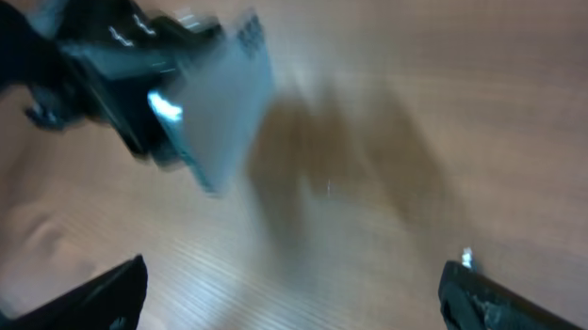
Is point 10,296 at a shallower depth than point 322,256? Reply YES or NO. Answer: NO
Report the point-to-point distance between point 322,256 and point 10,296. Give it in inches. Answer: ~28.3 inches
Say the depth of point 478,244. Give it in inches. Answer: ~11.3 inches
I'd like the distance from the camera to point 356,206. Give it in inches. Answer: ~13.4 inches
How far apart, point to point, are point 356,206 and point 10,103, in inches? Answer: ~34.0 inches
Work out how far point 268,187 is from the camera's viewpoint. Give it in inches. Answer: ~15.4 inches
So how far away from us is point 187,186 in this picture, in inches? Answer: ~17.8 inches
